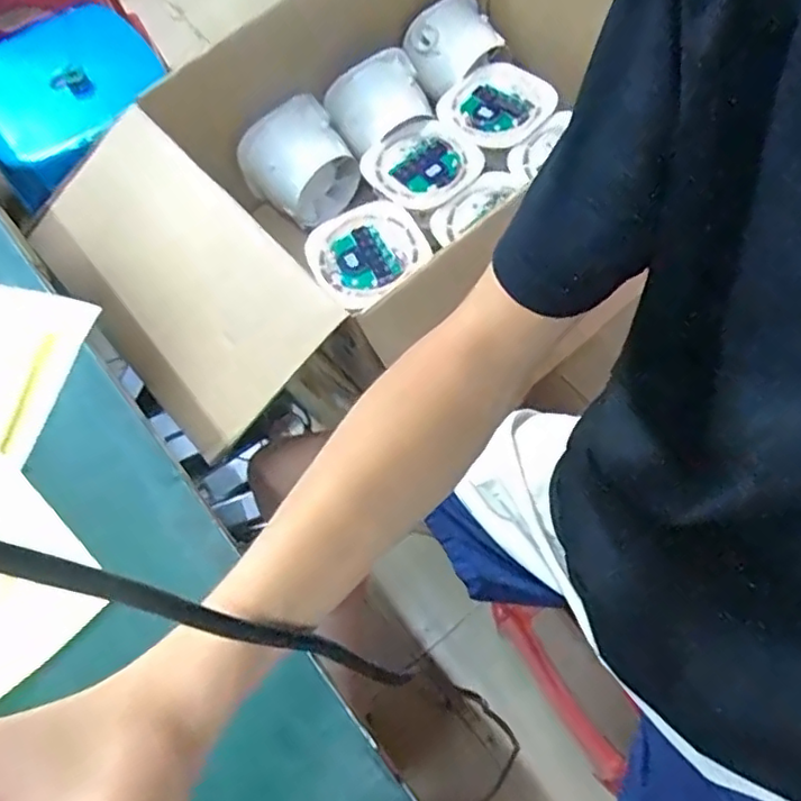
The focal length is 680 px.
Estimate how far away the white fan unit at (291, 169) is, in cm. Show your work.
Opposite edges: (266, 113), (336, 217)
Actual size ≈ 17.1 cm
Size in pixels = √((336 - 266)² + (217 - 113)²) = 125 px
Depth = focal length × actual size / size in pixels = 680 × 17.1 / 125 = 93.0 cm
